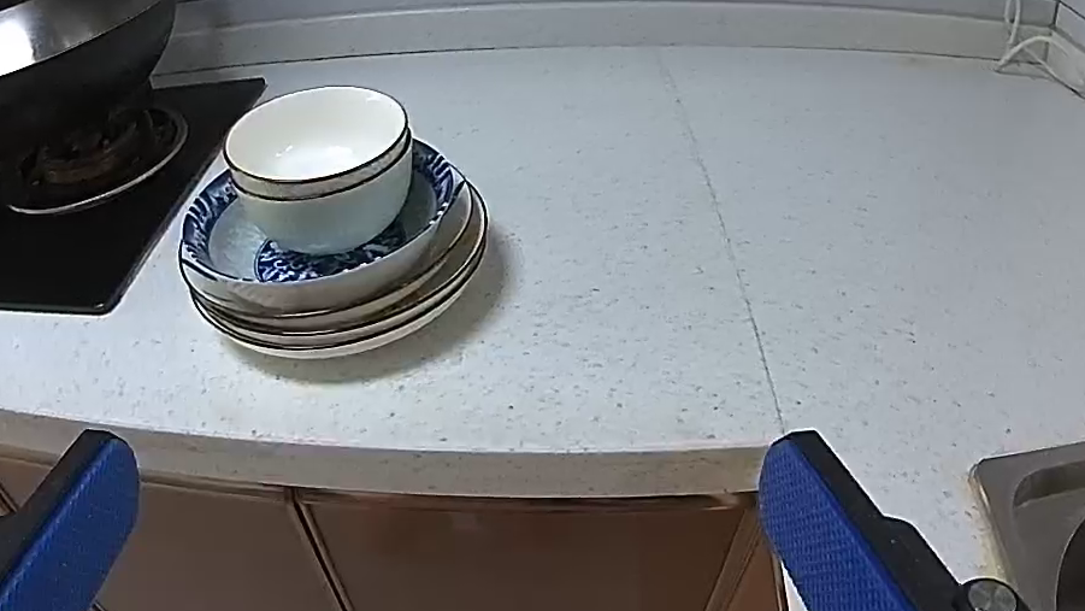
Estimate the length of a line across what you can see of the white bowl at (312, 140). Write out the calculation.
Actual size: about 10.8 cm
Edge pixels: (225, 160), (408, 124)
Apparent size = sqrt((408 - 225)^2 + (160 - 124)^2) = 187 px
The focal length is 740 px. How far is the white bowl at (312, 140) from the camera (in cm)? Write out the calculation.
Depth = focal length * actual size / apparent size = 740 * 10.8 / 187 = 42.7 cm
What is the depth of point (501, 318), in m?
0.44
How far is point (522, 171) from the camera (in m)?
0.57
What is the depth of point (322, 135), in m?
0.44
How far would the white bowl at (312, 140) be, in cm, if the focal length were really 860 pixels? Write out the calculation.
Depth = focal length * actual size / apparent size = 860 * 10.8 / 187 = 49.7 cm
